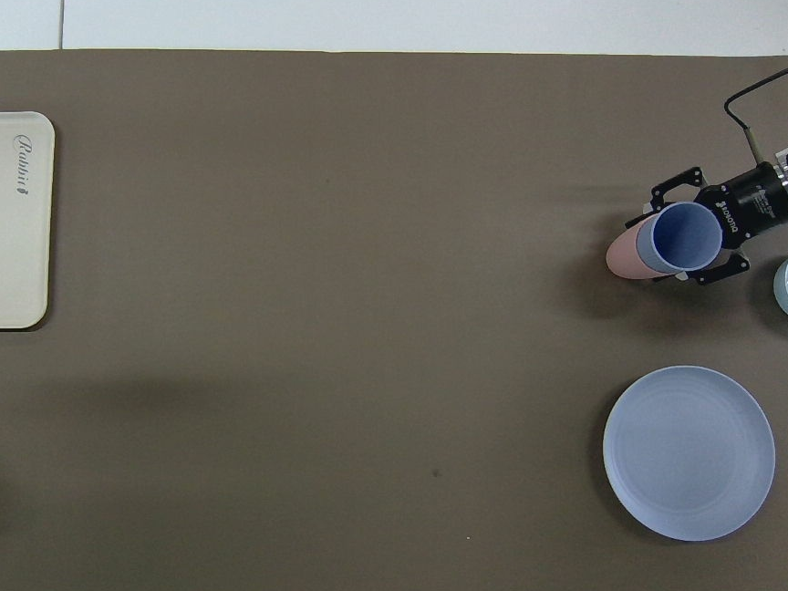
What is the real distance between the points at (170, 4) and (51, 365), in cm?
54.7
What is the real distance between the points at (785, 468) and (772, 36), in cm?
61.9
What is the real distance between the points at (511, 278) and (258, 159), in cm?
39.2
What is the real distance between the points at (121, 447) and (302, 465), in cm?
24.5
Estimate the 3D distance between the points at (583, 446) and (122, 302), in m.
0.66
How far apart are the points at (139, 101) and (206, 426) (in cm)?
46.9
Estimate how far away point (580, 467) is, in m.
0.84
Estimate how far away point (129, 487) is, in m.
0.84
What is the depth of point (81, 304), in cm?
85.8
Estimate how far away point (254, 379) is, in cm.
84.6
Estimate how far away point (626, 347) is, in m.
0.85
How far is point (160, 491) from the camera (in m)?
0.84
